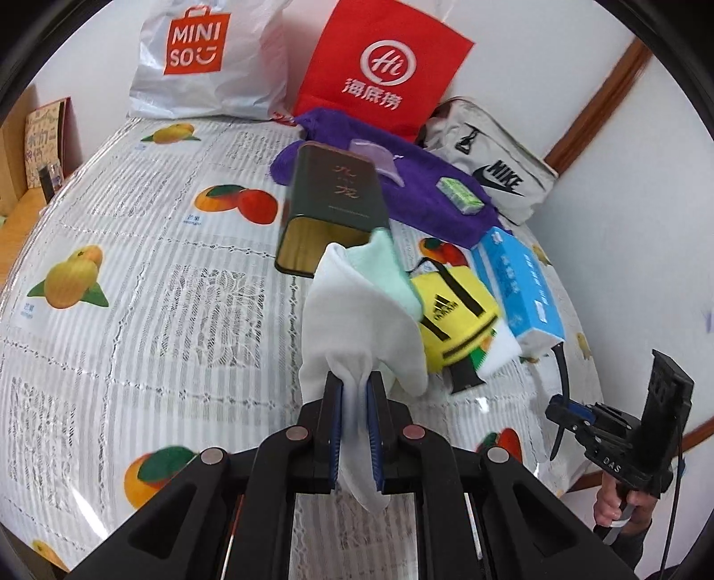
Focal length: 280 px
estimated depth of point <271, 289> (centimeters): 20.3
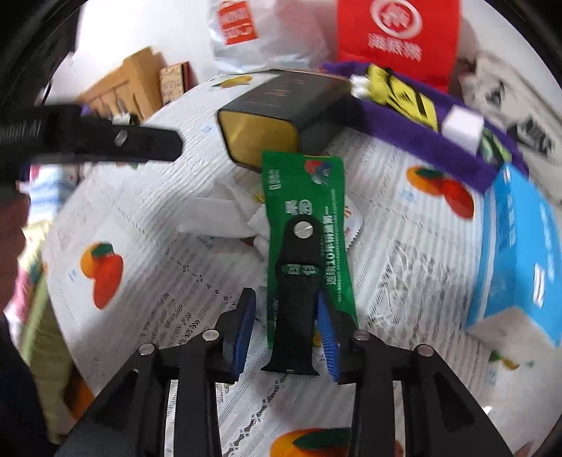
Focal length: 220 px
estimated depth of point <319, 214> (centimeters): 13.2
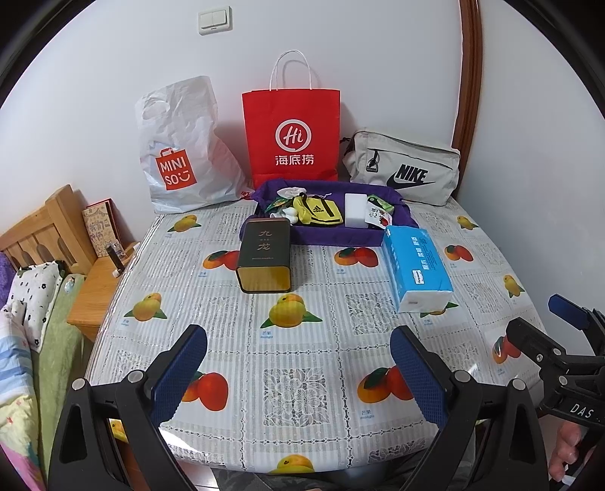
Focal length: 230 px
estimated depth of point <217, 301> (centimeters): 35.7
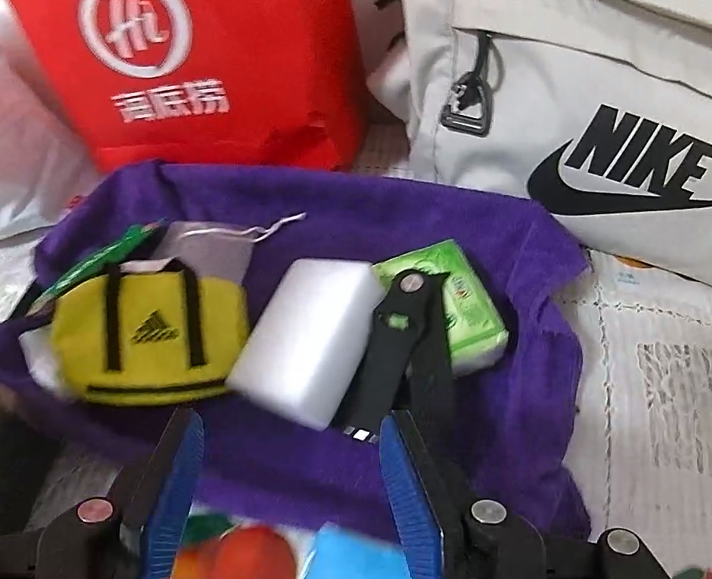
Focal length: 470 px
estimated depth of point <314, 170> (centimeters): 30.9
